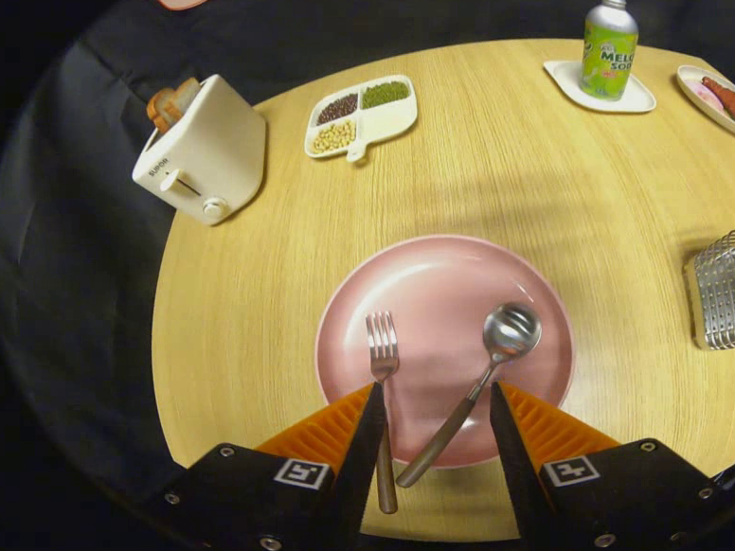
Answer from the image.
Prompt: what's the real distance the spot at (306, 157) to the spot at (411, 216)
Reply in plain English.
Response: About 20.4 centimeters.

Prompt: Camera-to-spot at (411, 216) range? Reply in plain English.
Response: I'd estimate 30.2 centimeters.

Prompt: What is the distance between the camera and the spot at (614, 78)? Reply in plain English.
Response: Depth: 19.5 centimeters.

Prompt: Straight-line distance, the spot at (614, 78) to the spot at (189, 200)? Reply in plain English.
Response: That's roughly 54.9 centimeters.

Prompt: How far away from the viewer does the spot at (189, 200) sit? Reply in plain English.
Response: That's 34.8 centimeters.

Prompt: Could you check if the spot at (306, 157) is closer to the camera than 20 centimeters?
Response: No.

